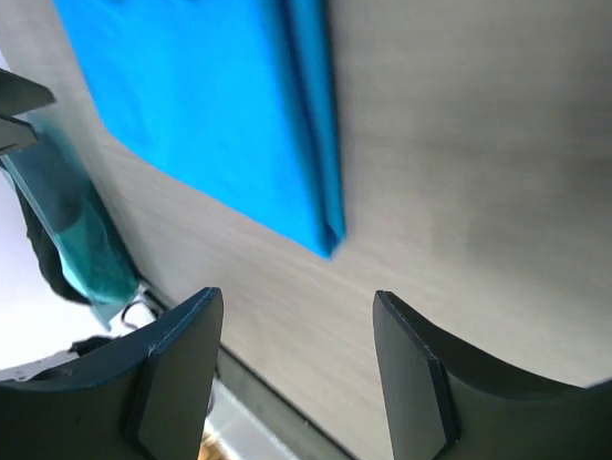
### Pick the nearer of point <341, 201> and point <481, 59>.
point <481, 59>

### Would you say point <256, 175> sits under 40 cm away from the camera?
yes

### I want to know how far point <560, 155> is from the camera. Give it in centimetres.
11.0

### Based on this photo, what's the distance between point <381, 71> and point <560, 155> in centimetres?
5.9

### Compute the depth of point <364, 120> in camera coordinates. Give it in centimetres.
15.4

### Please report the distance between the lens and point <381, 71>. Give it in centimetres.
13.9

### If I'm looking through this camera, how far away is point <426, 193> in centimetres?
15.0

### I'd like to know the distance between point <256, 175> and point <341, 201>. Give it in centimetres.
4.0

